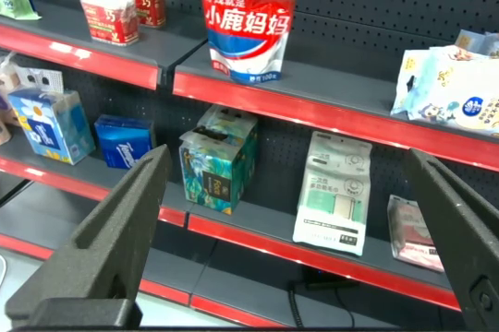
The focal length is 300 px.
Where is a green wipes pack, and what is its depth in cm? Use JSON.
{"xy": [329, 227], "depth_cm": 75.6}
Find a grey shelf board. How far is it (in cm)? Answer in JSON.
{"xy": [38, 218], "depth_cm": 112.2}
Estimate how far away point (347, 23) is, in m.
0.682
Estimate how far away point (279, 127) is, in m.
0.892
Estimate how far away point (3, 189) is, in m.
1.258
